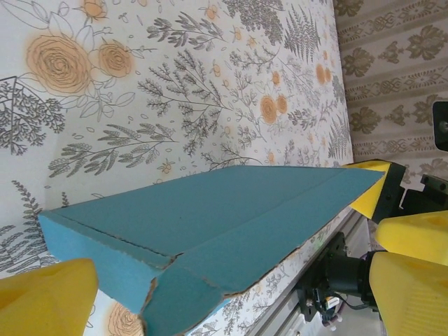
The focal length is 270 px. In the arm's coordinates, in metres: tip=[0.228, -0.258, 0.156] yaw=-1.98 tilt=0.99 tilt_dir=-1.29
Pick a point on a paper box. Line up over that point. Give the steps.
Paper box: pixel (175, 246)
Where the gripper would land: (231, 268)
Offset right in the picture ≈ -0.006 m
Offset up in the picture ≈ 0.005 m
Picture right, in the arm's axes = (cos(yaw), sin(yaw)) = (cos(-1.98), sin(-1.98)) = (-0.398, -0.917)
Picture up, in the arm's axes = (-sin(yaw), cos(yaw)) = (0.917, -0.398)
Move = offset right × picture right + offset up × picture up = -0.006 × (-0.398, -0.917) + 0.005 × (0.917, -0.398) = (0.007, 0.004) m
Target = tip + move = (0.228, -0.258) + (0.007, 0.004) = (0.235, -0.254) m
Distance to move = √(0.007² + 0.004²) = 0.008 m
Lined up already (within 0.02 m)? 0.008 < 0.02, so yes
